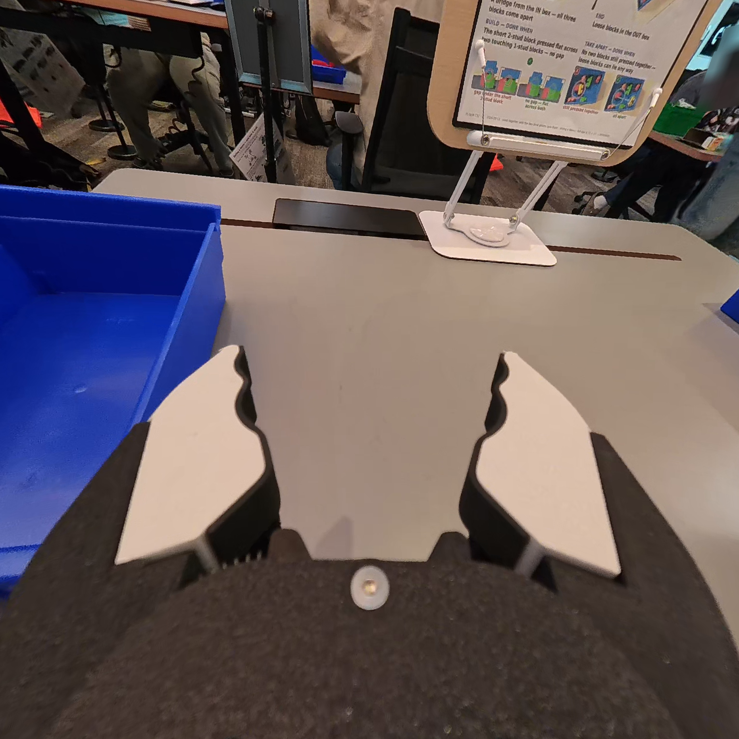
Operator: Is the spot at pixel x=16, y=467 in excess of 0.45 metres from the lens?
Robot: No
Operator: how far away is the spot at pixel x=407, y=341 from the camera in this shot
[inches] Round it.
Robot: 15
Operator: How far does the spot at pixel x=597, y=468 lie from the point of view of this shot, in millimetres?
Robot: 74
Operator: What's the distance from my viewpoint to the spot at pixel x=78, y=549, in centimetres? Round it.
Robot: 6
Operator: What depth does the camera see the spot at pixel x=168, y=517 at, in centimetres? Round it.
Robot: 6
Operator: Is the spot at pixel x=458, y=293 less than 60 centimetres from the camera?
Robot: Yes
